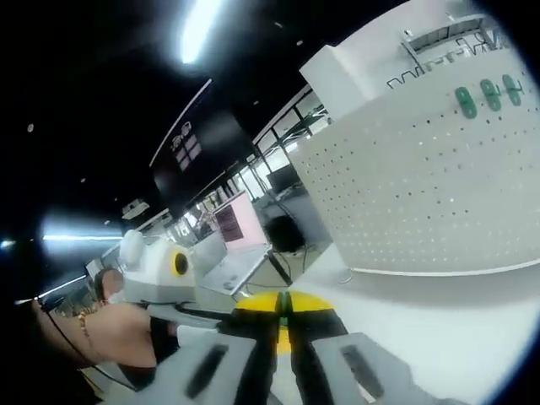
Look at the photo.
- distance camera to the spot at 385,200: 0.294 m
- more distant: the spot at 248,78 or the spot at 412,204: the spot at 248,78
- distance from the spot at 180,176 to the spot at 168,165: 0.102 m
